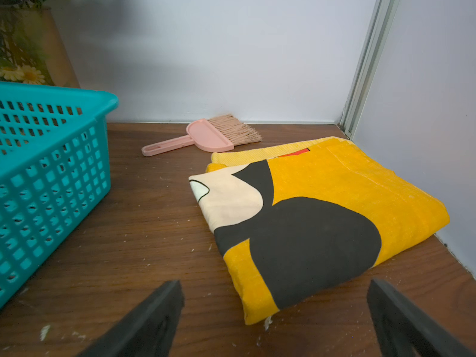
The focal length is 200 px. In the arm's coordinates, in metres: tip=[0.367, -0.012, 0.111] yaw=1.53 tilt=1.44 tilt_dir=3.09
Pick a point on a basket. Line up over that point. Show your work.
Basket: pixel (40, 164)
Where the gripper would land: below the picture
Offset right in the picture ≈ -0.175 m
Offset up in the picture ≈ 0.084 m
Picture right, in the arm's axes = (cos(yaw), sin(yaw)) = (cos(1.53), sin(1.53)) = (0.041, 0.999)
Picture up, in the arm's axes = (-sin(yaw), cos(yaw)) = (-0.999, 0.041)
Move = offset right × picture right + offset up × picture up = -0.175 × (0.041, 0.999) + 0.084 × (-0.999, 0.041) = (-0.091, -0.171) m
Target = tip + move = (0.367, -0.012) + (-0.091, -0.171) = (0.276, -0.183) m
Length of the move = √((-0.091)² + (-0.171)²) = 0.194 m
Lined up to begin with (within 0.02 m)? 0.194 ≥ 0.02, so no
